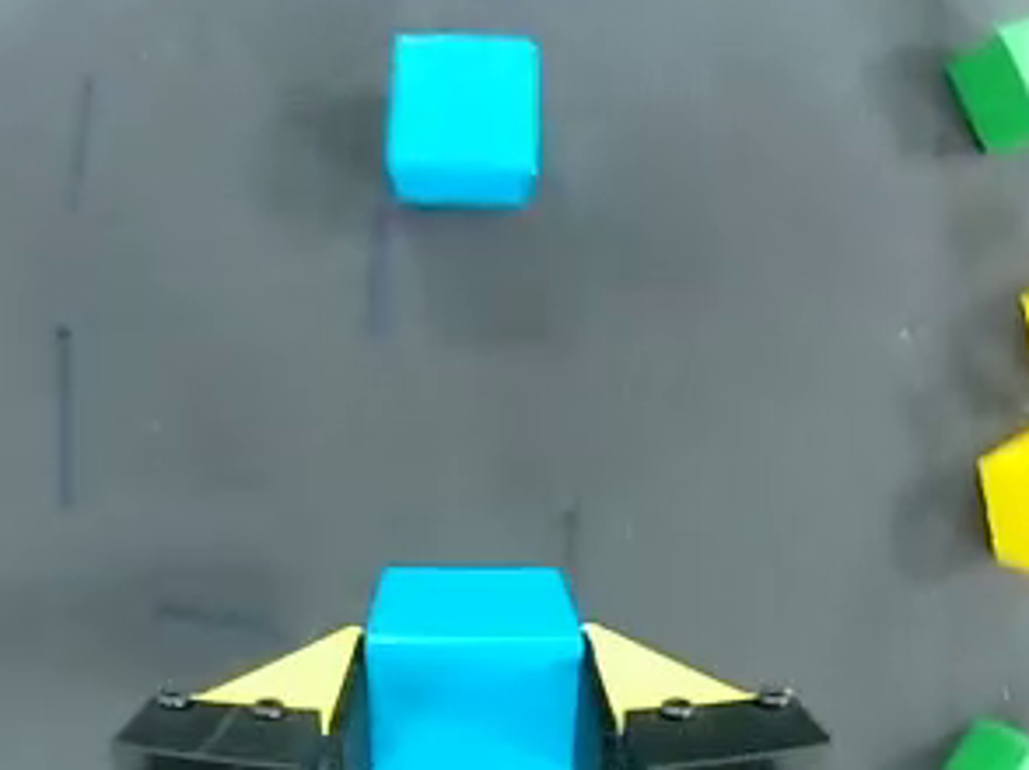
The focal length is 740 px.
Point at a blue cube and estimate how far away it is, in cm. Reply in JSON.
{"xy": [463, 89], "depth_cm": 14.6}
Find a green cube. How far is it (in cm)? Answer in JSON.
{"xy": [1016, 82], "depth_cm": 15.0}
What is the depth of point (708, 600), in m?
0.172
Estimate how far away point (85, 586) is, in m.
0.171
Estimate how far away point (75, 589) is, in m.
0.171
